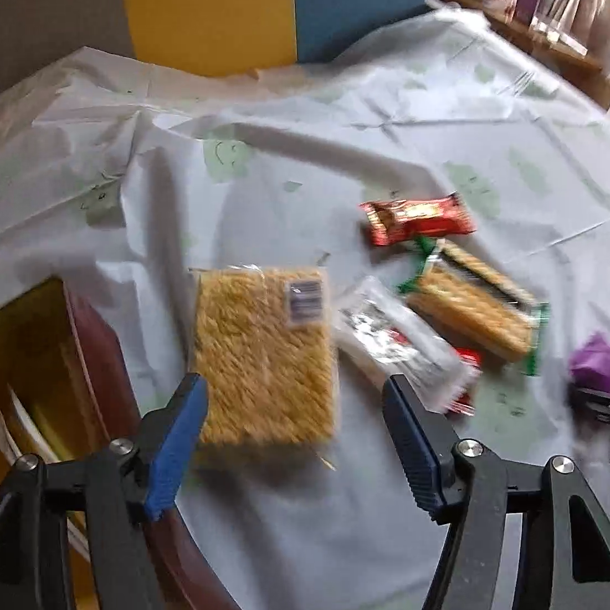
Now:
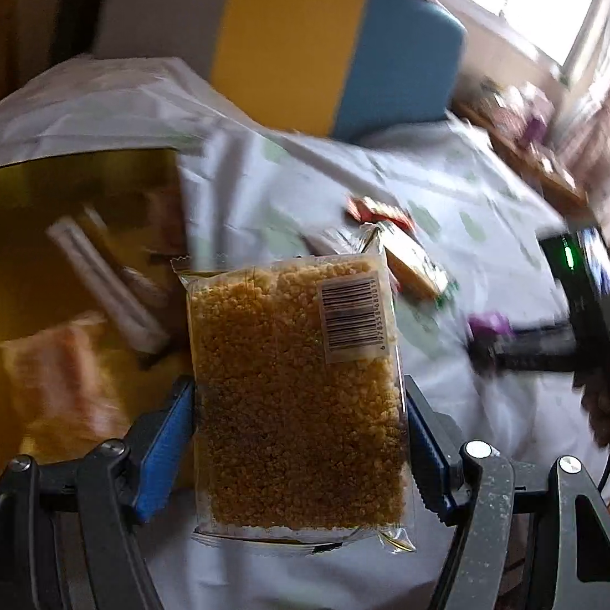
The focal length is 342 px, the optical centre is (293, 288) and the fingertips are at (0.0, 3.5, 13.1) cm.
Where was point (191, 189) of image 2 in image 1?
[127, 299]
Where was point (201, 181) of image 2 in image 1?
[135, 272]
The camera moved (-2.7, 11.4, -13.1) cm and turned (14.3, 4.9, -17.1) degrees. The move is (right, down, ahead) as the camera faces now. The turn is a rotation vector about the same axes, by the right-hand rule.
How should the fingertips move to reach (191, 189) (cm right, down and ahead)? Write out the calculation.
Same point in image 1: (127, 299)
Lens distortion: large, but it has little effect on this depth
With the camera's turn undone = (127, 299) rotated by (-14.3, -4.9, 17.1) degrees = (77, 330)
Shift in y = 330 − 189 = 141 px
Pixels from centre = 330 − 288 = 42 px
Depth = (focal length × move down − pixels from centre × move ahead) / shift = (342 × 11.4 − 42 × (-13.1)) / 141 = (3898.8 − (-550.2)) / 141 = 4449 / 141 = 31.6 cm
Right of the camera ≈ -10.0 cm
Down from the camera ≈ -9.8 cm
From the fingertips = (right, down, depth) − fingertips = (-10.0, -9.8, 31.6) − (0.0, 3.5, 13.1) = (-10.0, -13.3, 18.5) cm
Between the fingers? no
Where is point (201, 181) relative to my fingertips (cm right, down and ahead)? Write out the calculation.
Same point in image 1: (135, 272)
Lens distortion: large, but it has little effect on this depth
With the camera's turn undone = (135, 272) rotated by (-14.3, -4.9, 17.1) degrees = (97, 305)
Shift in y = 305 − 181 = 124 px
Pixels from centre = 305 − 288 = 17 px
Depth = (focal length × move down − pixels from centre × move ahead) / shift = (342 × 11.4 − 17 × (-13.1)) / 124 = (3898.8 − (-222.7)) / 124 = 4121.5 / 124 = 33.2 cm
Right of the camera ≈ -9.4 cm
Down from the camera ≈ -11.0 cm
From the fingertips = (right, down, depth) − fingertips = (-9.4, -11.0, 33.2) − (0.0, 3.5, 13.1) = (-9.4, -14.5, 20.1) cm
Between the fingers? no
